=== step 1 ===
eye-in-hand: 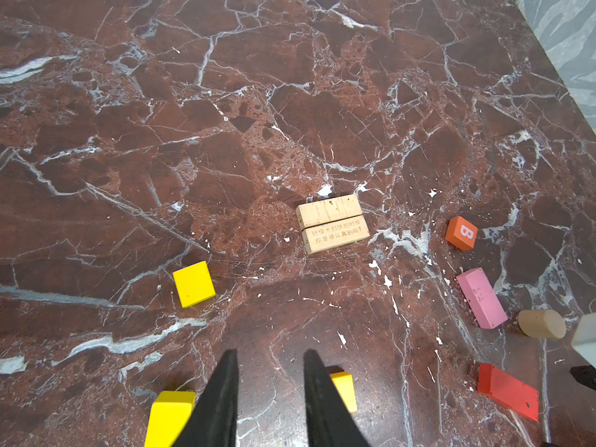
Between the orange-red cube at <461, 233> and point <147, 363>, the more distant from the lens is the orange-red cube at <461, 233>.
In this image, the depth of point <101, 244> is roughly 0.227 metres.
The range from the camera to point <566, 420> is 0.322 metres.
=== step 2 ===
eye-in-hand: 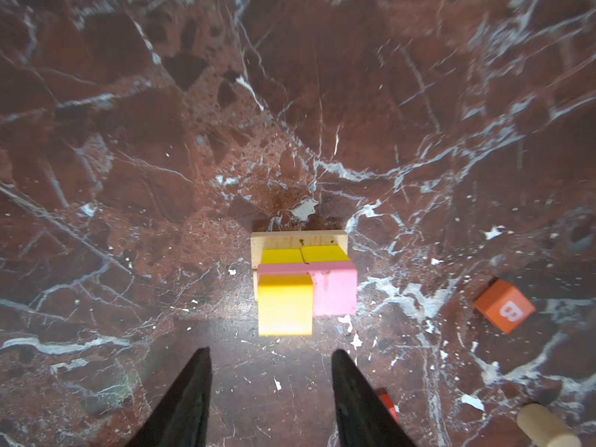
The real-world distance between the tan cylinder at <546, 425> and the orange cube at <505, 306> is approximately 0.123 metres.
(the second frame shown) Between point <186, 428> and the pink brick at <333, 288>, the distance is 0.102 metres.
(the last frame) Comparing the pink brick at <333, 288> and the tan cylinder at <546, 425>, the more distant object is the tan cylinder.
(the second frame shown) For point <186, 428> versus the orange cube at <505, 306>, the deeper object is the orange cube at <505, 306>.
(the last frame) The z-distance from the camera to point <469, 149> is 0.208 metres.
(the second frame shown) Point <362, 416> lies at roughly 0.066 metres from the camera.
